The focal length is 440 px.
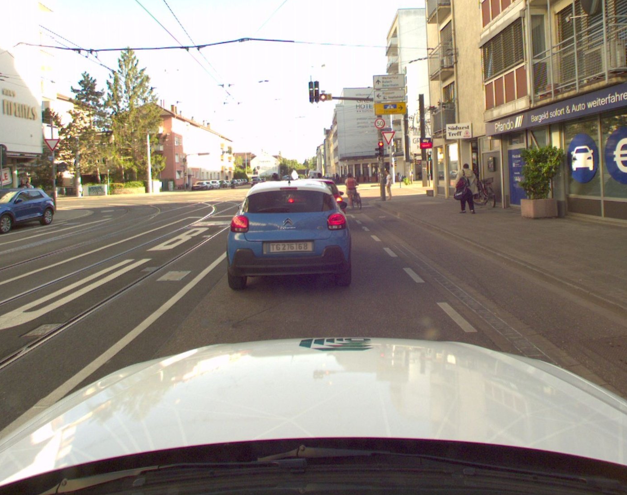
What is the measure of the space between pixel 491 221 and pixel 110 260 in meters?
9.01

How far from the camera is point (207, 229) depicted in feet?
43.1

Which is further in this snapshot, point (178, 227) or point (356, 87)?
point (356, 87)

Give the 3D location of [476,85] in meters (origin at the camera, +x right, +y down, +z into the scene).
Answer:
(6.31, -6.16, 15.84)

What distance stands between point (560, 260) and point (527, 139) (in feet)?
24.8

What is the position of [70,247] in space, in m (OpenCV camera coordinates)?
(-5.87, -0.07, 10.93)

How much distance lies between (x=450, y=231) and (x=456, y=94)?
10255 mm

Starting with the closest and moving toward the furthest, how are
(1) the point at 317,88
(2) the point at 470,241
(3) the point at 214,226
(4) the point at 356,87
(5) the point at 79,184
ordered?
(2) the point at 470,241 < (3) the point at 214,226 < (1) the point at 317,88 < (5) the point at 79,184 < (4) the point at 356,87

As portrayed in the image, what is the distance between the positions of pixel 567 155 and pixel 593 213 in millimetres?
1695

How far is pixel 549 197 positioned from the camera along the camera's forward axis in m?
11.2

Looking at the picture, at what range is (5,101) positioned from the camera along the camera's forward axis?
21065 mm

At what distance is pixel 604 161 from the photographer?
9398mm

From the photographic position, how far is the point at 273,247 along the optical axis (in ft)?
18.8

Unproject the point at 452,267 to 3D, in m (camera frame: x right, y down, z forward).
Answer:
(2.25, 0.30, 7.11)

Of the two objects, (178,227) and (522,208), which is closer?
(522,208)

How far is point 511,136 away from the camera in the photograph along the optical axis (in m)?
14.1

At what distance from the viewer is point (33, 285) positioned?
22.9 ft

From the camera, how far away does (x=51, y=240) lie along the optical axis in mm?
12214

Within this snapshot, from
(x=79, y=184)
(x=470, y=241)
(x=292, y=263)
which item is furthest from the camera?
(x=79, y=184)

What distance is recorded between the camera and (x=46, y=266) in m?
8.39

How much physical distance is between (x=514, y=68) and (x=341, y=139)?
61860 millimetres

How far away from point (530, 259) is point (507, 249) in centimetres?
88

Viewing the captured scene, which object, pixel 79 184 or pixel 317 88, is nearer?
pixel 317 88
